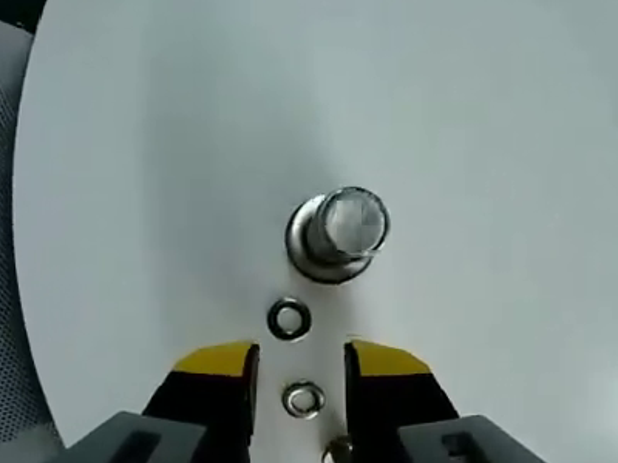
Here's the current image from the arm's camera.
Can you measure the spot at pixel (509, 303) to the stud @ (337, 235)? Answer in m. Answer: Around 0.13 metres.
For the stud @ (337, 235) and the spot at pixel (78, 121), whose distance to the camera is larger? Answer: The spot at pixel (78, 121).
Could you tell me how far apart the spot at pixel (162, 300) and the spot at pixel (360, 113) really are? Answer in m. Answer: Around 0.13 metres.
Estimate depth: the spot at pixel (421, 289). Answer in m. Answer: Around 0.15 metres.
